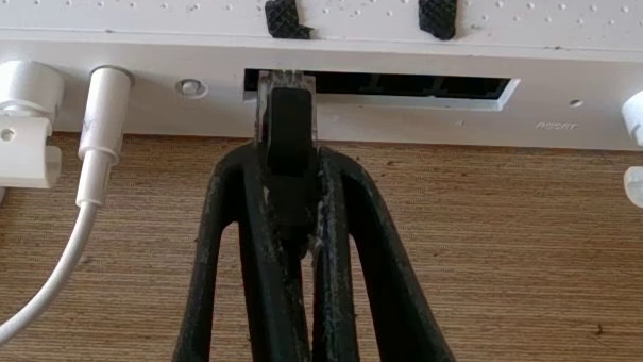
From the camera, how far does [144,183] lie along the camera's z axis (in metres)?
0.17

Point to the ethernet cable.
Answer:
(285, 126)

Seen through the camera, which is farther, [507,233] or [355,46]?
[507,233]

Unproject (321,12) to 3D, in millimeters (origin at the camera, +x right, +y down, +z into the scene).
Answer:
(-1, -35, 145)

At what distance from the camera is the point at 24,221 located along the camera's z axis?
16.2cm

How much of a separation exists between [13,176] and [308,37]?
0.214 feet

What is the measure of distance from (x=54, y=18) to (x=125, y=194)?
48 mm

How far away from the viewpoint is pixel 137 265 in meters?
0.16

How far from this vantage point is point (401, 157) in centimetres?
18.4

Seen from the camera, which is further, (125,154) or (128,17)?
(125,154)

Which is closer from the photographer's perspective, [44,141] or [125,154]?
[44,141]

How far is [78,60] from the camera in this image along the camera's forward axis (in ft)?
0.47

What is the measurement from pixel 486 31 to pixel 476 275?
57mm

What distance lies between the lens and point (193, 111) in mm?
161

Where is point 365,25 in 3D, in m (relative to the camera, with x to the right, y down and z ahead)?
(0.008, -0.032, 0.145)

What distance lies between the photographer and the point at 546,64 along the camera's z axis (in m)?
0.15

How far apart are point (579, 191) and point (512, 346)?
0.158 feet

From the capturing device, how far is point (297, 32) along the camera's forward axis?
141mm
